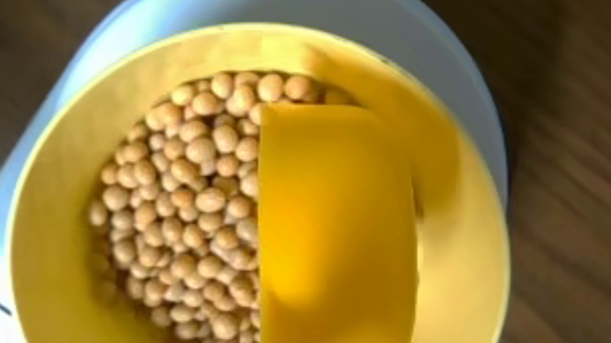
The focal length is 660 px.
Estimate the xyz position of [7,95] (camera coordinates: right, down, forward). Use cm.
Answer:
(-10.5, -2.7, 22.6)

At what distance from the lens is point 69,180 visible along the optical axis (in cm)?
16.6

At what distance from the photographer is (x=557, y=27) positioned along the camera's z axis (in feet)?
0.755

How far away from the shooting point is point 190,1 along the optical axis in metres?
0.187

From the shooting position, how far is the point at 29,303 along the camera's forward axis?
0.156 metres

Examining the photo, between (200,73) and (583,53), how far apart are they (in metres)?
0.135

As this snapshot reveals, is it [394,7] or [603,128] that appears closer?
[394,7]

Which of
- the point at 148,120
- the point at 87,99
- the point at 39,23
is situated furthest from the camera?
the point at 39,23

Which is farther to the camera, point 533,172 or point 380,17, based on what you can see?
point 533,172

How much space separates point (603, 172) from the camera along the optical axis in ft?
0.783

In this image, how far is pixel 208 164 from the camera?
7.02 inches

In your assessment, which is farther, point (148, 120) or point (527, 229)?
point (527, 229)

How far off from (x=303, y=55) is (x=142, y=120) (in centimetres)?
4.9

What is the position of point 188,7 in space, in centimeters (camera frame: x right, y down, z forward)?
(-3.3, -4.6, 18.7)

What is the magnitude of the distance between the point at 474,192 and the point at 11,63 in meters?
0.164

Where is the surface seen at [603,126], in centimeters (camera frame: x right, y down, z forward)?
(10.3, -1.5, 23.6)

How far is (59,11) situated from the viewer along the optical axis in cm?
22.2

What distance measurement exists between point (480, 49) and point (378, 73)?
92 mm

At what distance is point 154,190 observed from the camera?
0.178 metres

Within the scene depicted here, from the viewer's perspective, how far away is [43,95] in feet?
0.743

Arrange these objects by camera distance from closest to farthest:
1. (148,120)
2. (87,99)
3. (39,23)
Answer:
(87,99)
(148,120)
(39,23)

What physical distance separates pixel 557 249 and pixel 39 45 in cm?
19.7

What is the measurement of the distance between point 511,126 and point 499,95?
0.011 metres
